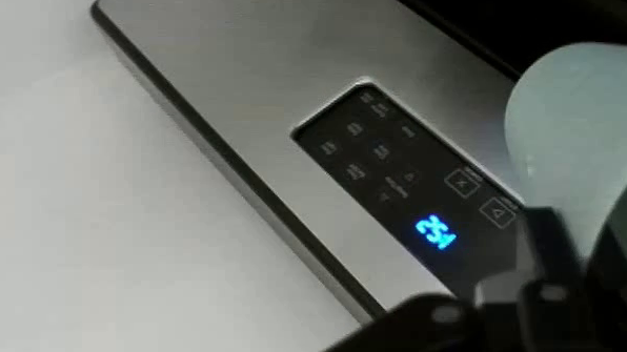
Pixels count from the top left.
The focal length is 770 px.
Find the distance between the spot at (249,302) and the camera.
The range from the camera to the spot at (249,302) is 0.541 m.
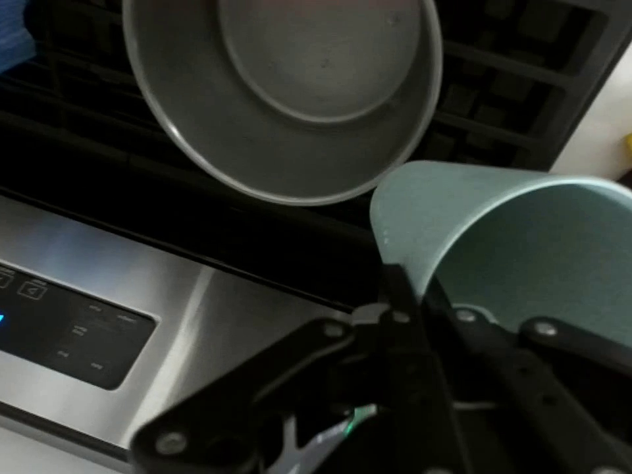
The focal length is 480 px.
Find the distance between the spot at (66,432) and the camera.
The range from the camera to the spot at (66,432) is 0.348 m.
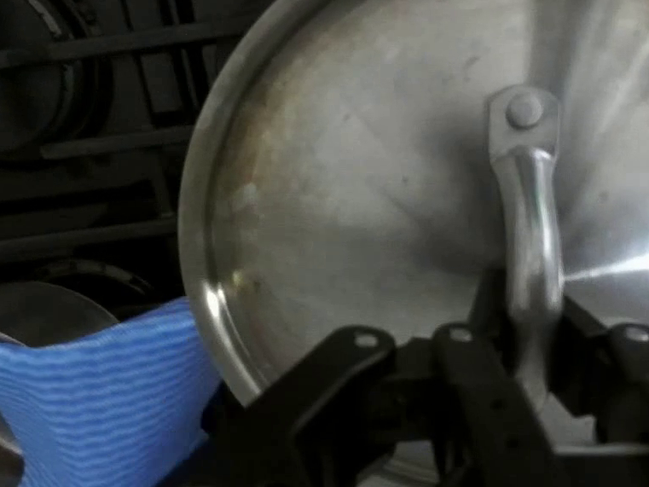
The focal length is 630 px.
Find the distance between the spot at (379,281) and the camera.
The range from the camera to the spot at (379,281) is 0.181 m.
